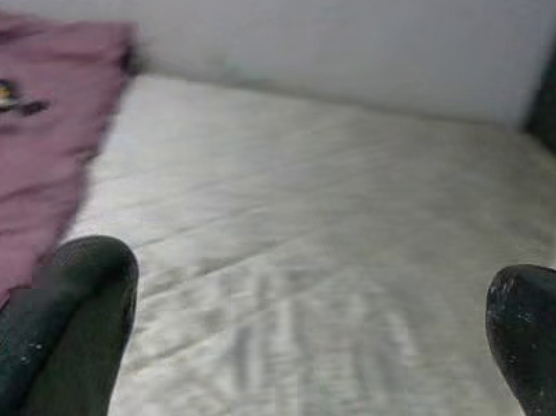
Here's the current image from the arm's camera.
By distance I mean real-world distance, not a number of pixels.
The straight-line distance between the spot at x=172, y=191 and the spot at x=551, y=347 is 0.860 m.
The straight-line distance between the spot at x=127, y=130 and the spot at x=302, y=192 is 0.374 m.
The straight-line distance between the spot at x=108, y=199 and the spot at x=495, y=296 is 0.815 m.
The distance between the lens and the spot at x=108, y=199 is 0.856 m.
The z-distance from the camera to the spot at x=495, y=296 is 0.098 m.
From the lens, the spot at x=172, y=191 is about 0.912 m away.
The camera sees the spot at x=127, y=130 at a depth of 1.100 m.
Comparing the spot at x=233, y=411 and the spot at x=302, y=192, the more distant object is the spot at x=302, y=192.
